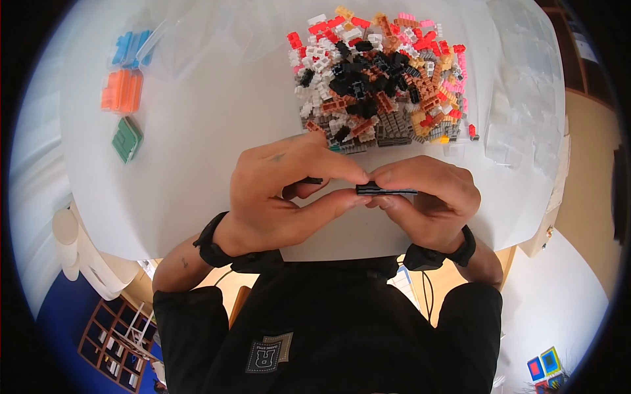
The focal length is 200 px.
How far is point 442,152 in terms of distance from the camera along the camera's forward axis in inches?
7.81

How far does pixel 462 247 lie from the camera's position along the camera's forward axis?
17.9cm

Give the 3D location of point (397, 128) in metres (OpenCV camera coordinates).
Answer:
(0.074, -0.063, 0.172)

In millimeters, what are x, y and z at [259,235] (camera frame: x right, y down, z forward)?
(-42, 28, 137)

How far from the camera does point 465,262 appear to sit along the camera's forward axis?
7.07 inches

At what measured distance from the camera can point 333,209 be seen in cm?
13.4

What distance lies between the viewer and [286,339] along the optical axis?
202mm

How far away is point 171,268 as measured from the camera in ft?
0.635

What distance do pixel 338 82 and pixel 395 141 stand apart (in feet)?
0.276

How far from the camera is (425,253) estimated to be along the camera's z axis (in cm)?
20.9

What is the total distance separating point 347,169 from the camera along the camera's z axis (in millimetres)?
112

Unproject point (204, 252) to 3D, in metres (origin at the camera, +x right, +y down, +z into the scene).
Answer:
(-0.112, 0.056, 0.169)

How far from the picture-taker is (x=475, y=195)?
0.115 m
